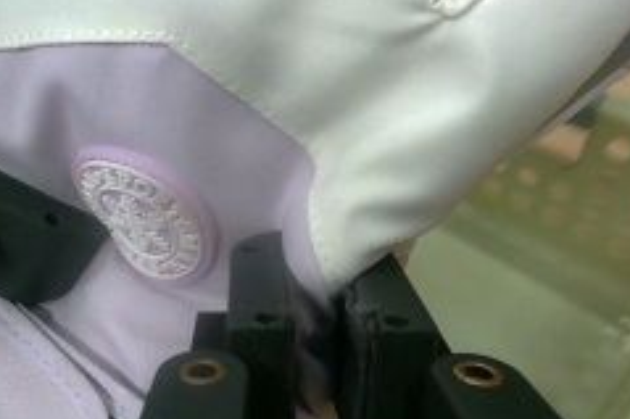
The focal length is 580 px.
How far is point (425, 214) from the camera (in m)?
0.090
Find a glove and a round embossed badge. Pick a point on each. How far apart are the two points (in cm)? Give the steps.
Glove: pixel (233, 93), depth ≈ 8.6 cm
Round embossed badge: pixel (159, 227), depth ≈ 9.7 cm
Offset in the image plane ≈ 2.3 cm
Depth offset = 9.7 - 8.6 = 1.1 cm
Straight-line distance = √(offset in the image plane² + depth offset²) = √(2.3² + 1.1²) = 2.5 cm
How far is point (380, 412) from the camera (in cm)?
8.0
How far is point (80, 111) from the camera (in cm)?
9.4
